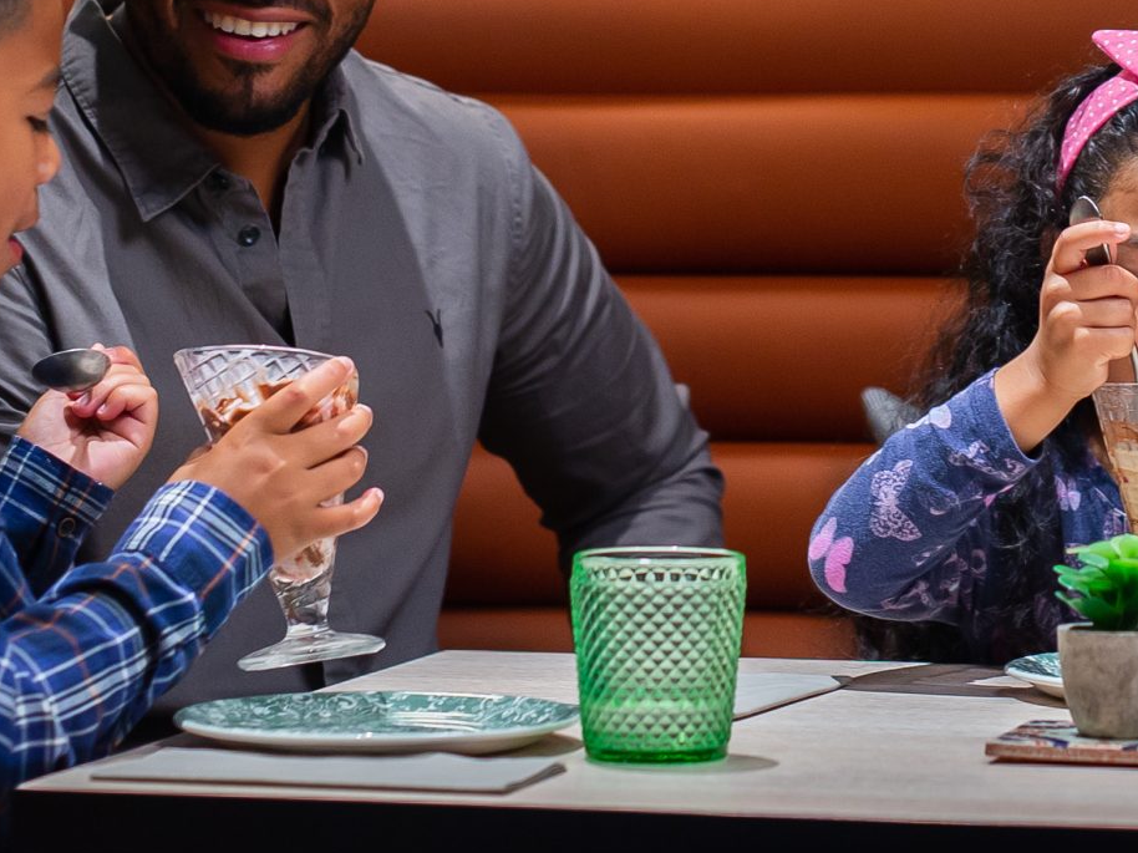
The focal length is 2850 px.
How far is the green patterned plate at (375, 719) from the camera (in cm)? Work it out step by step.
Opposite edges: (175, 721), (575, 721)
True span ≈ 27.6 cm
Span in the image = 575 - 175 = 400 px
Depth = focal length * true span / span in the image = 2850 * 27.6 / 400 = 196.7 cm
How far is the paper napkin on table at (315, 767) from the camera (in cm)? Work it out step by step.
Opposite edges: (101, 761), (546, 776)
True span ≈ 28.5 cm
Span in the image = sqrt((546 - 101)^2 + (776 - 761)^2) = 445 px
Depth = focal length * true span / span in the image = 2850 * 28.5 / 445 = 182.5 cm
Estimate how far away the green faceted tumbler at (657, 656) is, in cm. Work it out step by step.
Opposite edges: (657, 547), (657, 763)
True span ≈ 14.2 cm
Span in the image = 763 - 547 = 216 px
Depth = focal length * true span / span in the image = 2850 * 14.2 / 216 = 187.4 cm
